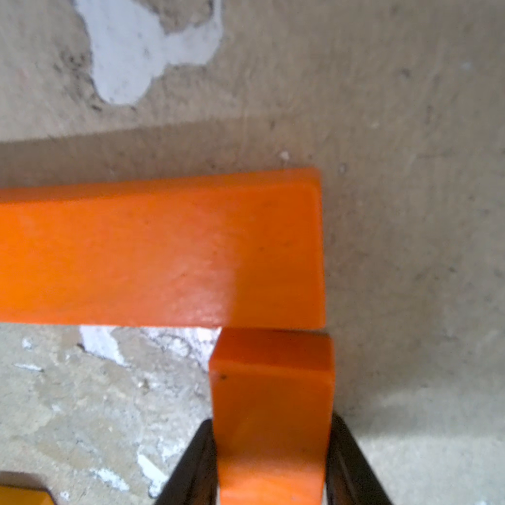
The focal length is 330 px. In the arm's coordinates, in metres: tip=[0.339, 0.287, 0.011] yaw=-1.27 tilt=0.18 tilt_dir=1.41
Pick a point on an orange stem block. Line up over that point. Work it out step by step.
Orange stem block: at (273, 387)
Going straight down, the gripper lands at: (271, 435)
Gap right in the image ≈ 0.001 m
Gap up in the image ≈ 0.028 m
Image right, in the arm's axes = (cos(yaw), sin(yaw)) = (cos(-1.27), sin(-1.27)) = (0.296, -0.955)
Image up, in the arm's axes = (-sin(yaw), cos(yaw)) = (0.955, 0.296)
Move = gap right · image right + gap up · image up = 0.001 · (0.296, -0.955) + 0.028 · (0.955, 0.296) = (0.027, 0.007) m
Target = tip + move = (0.339, 0.287) + (0.027, 0.007) = (0.366, 0.294) m
Distance to move = √(0.027² + 0.007²) = 0.028 m
Lined up to begin with (within 0.02 m)? 0.028 ≥ 0.02, so no
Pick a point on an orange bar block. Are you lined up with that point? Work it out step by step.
Orange bar block: at (130, 246)
Going straight down, the gripper lands at: (271, 435)
Gap right in the image ≈ -0.028 m
Gap up in the image ≈ 0.059 m
Image right, in the arm's axes = (cos(yaw), sin(yaw)) = (cos(-1.27), sin(-1.27)) = (0.296, -0.955)
Image up, in the arm's axes = (-sin(yaw), cos(yaw)) = (0.955, 0.296)
Move = gap right · image right + gap up · image up = -0.028 · (0.296, -0.955) + 0.059 · (0.955, 0.296) = (0.048, 0.044) m
Target = tip + move = (0.339, 0.287) + (0.048, 0.044) = (0.387, 0.331) m
Distance to move = √(0.048² + 0.044²) = 0.065 m
Lined up (within 0.02 m)? 0.065 ≥ 0.02, so no
